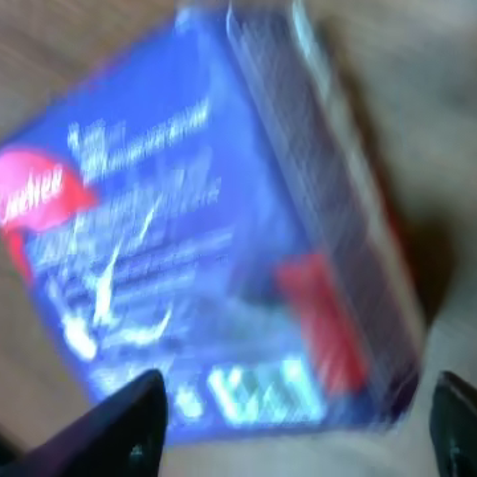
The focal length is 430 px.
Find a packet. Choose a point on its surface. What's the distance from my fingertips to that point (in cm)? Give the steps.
Where the fingertips would meet: at (295, 394), depth ≈ 9.5 cm
Packet: at (182, 199), depth ≈ 11.4 cm
Forward = object depth − fingertip depth = 11.4 − 9.5 = 1.9 cm
Right of the fingertips ≈ -3.0 cm
Down from the fingertips ≈ -4.5 cm
Total distance = √(forward² + right² + down²) = √(1.9² + (-3.0)² + (-4.5)²) = 5.7 cm
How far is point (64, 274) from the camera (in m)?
0.14
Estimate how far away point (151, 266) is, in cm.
12.6
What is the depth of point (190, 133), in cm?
10.6
